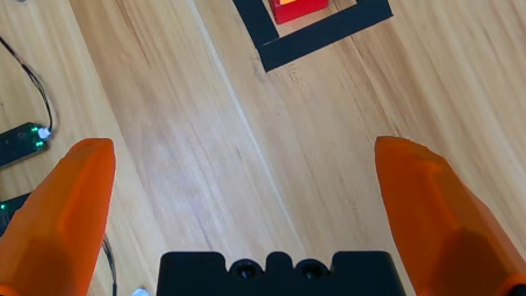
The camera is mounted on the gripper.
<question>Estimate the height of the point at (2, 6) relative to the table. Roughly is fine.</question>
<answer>roughly 0 cm</answer>
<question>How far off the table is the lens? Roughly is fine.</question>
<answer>roughly 34 cm</answer>
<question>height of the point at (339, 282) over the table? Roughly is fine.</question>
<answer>roughly 26 cm</answer>
